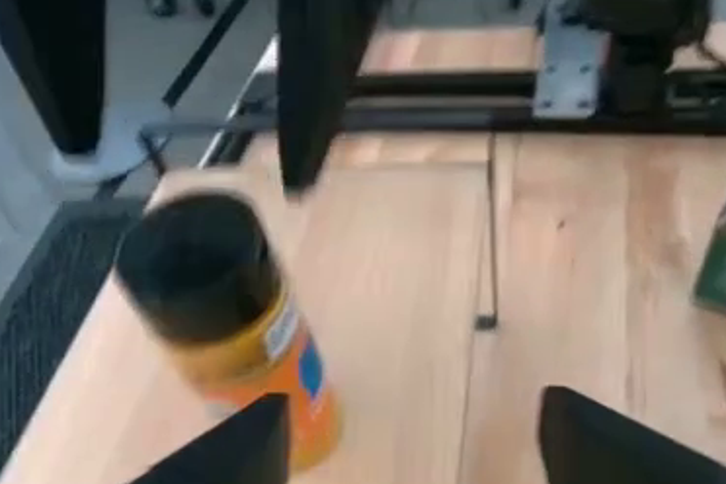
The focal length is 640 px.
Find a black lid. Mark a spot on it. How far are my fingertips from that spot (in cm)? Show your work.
Where the fingertips would meet: at (424, 419), depth ~ 11.0 cm
Black lid: at (194, 264), depth ~ 17.3 cm
Forward = object depth - fingertip depth = 17.3 - 11.0 = 6.3 cm
Right of the fingertips ~ -5.7 cm
Down from the fingertips ~ -3.1 cm
Distance = sqrt(forward**2 + right**2 + down**2) = sqrt(6.3**2 + (-5.7)**2 + (-3.1)**2) = 9.0 cm
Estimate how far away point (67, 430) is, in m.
0.28
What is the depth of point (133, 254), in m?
0.18
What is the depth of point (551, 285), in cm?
47.1
